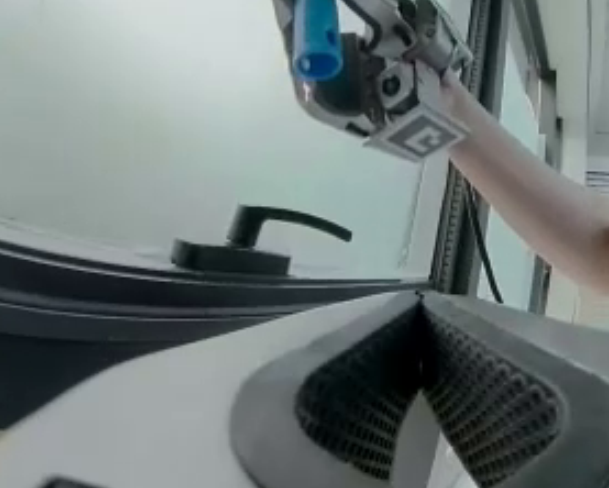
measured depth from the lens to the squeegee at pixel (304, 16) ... 19 centimeters
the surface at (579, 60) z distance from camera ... 149 centimeters
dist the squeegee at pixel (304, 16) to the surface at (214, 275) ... 21 centimeters
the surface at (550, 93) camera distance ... 179 centimeters
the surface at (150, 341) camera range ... 23 centimeters
